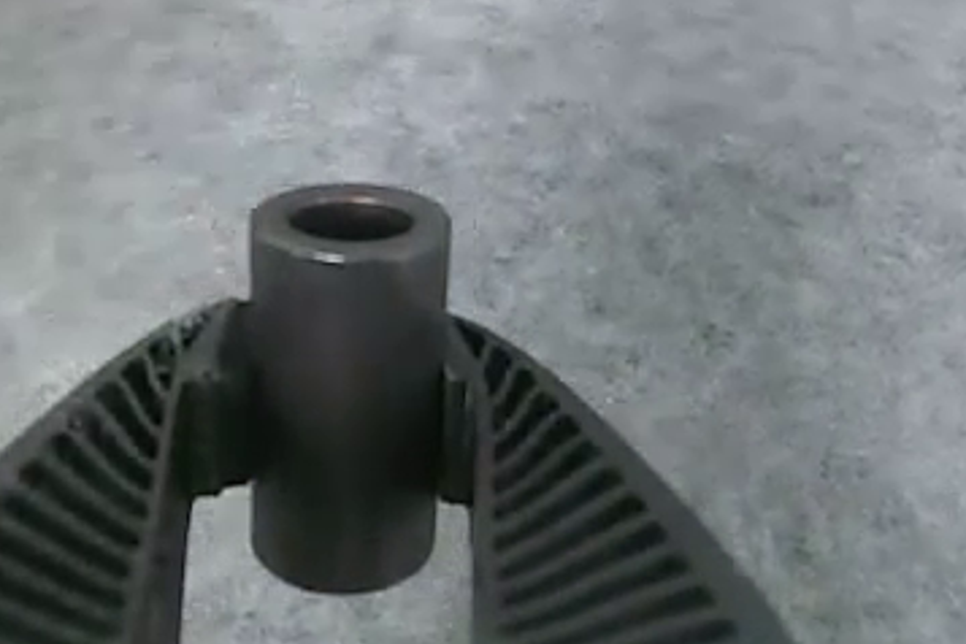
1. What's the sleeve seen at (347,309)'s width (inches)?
Roughly 0.7 inches.
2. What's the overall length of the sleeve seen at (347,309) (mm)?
42 millimeters or so.
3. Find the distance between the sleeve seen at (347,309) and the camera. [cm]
Estimated at 11.6 centimeters.
